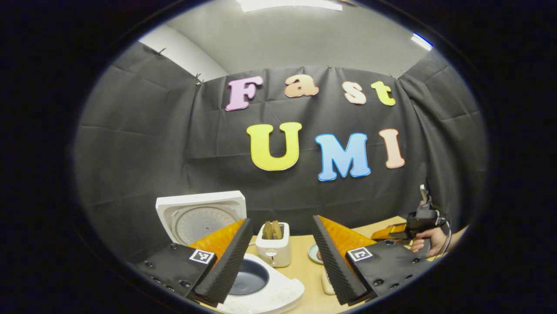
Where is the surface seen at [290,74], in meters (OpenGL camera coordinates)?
(0.093, 0.761, -0.930)

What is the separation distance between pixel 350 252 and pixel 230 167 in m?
0.875

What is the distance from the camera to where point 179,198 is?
0.915 ft

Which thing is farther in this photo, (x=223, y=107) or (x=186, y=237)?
(x=223, y=107)

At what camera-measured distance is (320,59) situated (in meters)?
1.704

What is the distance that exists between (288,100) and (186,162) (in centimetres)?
90.5

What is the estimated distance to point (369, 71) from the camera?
0.808 metres

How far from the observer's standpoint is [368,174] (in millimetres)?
765

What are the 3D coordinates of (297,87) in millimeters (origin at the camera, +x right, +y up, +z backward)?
(134, 600, -902)

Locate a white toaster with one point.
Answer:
(273,244)

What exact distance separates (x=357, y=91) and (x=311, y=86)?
36.3 cm

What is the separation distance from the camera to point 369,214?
2.405 ft

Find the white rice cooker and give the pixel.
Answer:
(260, 283)

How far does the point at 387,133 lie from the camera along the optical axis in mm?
749

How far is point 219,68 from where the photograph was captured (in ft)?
5.781

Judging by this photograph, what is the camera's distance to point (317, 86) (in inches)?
34.60

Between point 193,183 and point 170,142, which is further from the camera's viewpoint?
point 193,183

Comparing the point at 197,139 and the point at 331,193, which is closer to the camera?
the point at 331,193

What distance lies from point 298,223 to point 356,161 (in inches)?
22.90
